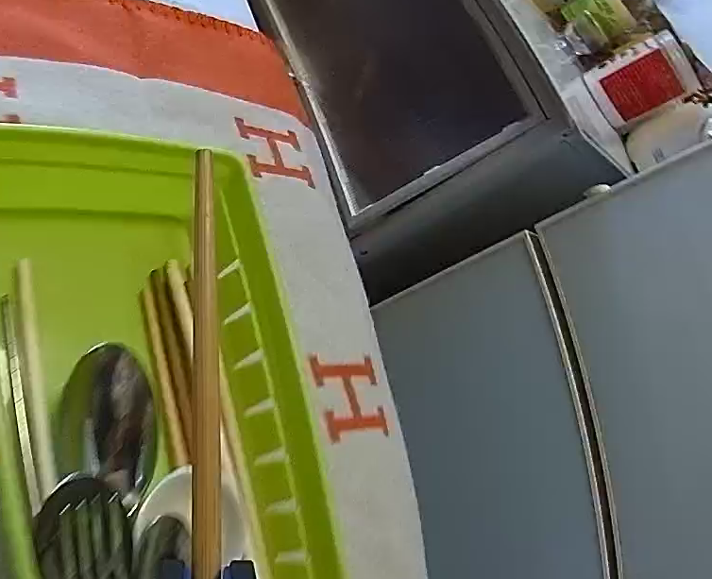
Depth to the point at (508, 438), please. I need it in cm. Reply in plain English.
Its depth is about 61.1 centimetres.
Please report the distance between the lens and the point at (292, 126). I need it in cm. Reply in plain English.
Roughly 36.6 centimetres from the viewpoint.
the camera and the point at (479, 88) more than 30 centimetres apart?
Yes
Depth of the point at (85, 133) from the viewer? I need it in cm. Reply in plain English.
The point at (85, 133) sits about 19.6 centimetres away.
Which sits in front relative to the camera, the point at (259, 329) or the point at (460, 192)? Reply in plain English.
That's the point at (259, 329).
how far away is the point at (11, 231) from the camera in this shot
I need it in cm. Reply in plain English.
I'd say 20.3 centimetres.
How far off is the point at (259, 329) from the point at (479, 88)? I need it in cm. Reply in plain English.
Best guess: 51.6 centimetres.
